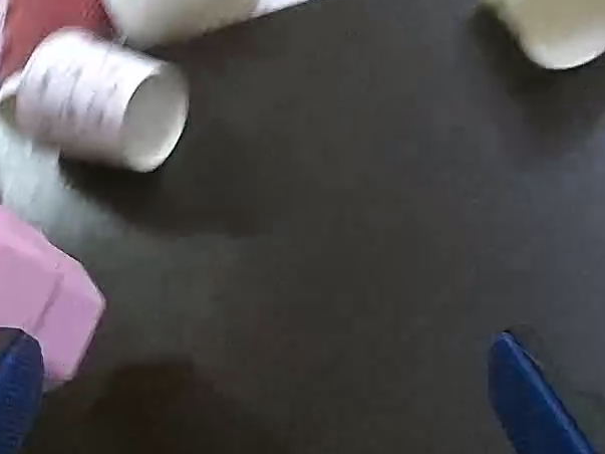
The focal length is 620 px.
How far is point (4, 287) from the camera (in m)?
0.20
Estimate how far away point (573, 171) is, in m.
0.24
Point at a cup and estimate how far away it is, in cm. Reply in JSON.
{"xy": [90, 98], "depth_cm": 30.1}
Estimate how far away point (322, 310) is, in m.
0.25
